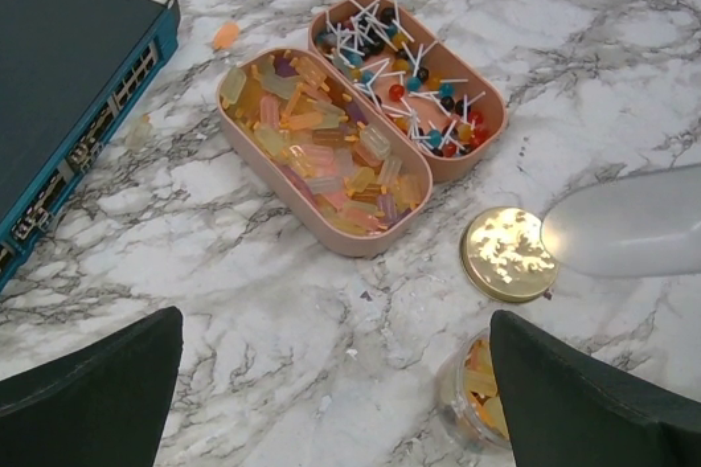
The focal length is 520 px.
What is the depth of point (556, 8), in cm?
57.2
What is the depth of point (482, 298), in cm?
42.1
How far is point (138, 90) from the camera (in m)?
0.445
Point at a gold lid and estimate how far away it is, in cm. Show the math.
Location: (508, 263)
Opposite edges: (488, 209), (524, 300)
Size in pixels = √((524 - 488)² + (300 - 209)²) = 98 px
Actual size ≈ 8.2 cm
Depth = focal length · actual size / size in pixels = 520 · 8.2 / 98 = 43.5 cm
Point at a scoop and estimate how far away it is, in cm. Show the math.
Location: (700, 217)
Opposite edges: (656, 172), (663, 274)
Size in pixels = √((663 - 656)² + (274 - 172)²) = 102 px
Actual size ≈ 5.5 cm
Depth = focal length · actual size / size in pixels = 520 · 5.5 / 102 = 28.0 cm
